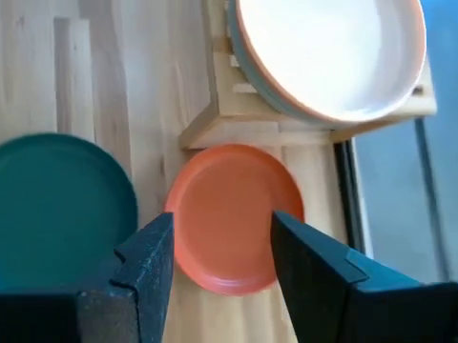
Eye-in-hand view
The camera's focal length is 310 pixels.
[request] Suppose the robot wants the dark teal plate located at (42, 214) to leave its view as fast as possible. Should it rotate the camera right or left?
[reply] right
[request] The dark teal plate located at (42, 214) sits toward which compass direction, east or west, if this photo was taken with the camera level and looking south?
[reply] east
